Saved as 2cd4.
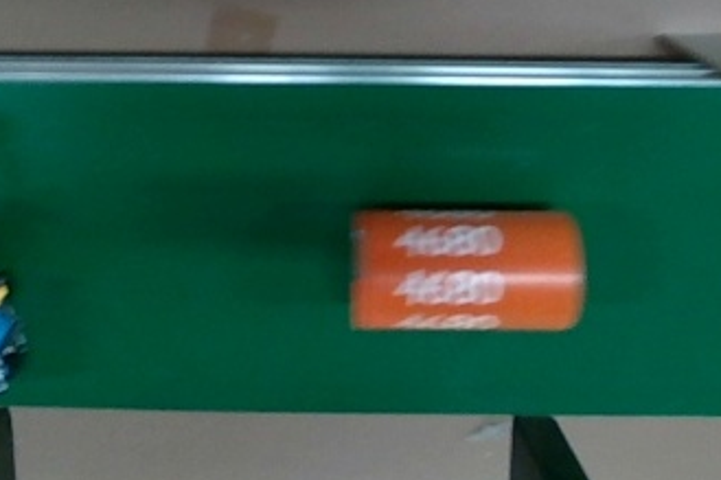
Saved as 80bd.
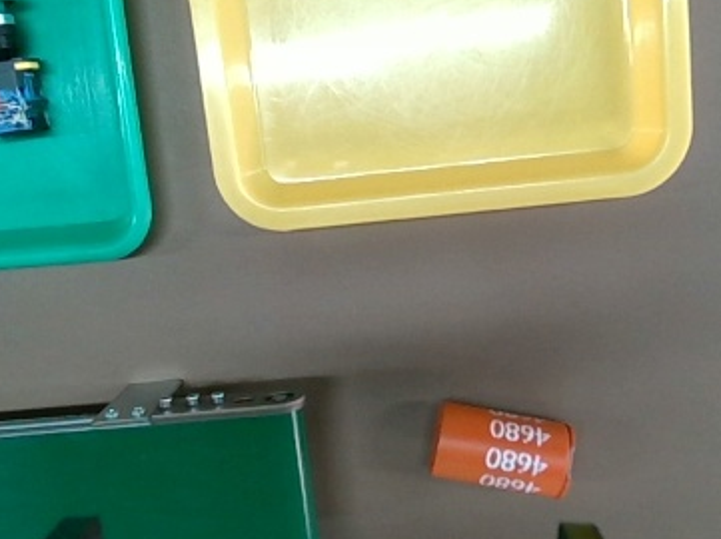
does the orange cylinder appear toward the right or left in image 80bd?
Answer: right
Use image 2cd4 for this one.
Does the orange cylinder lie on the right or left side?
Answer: right
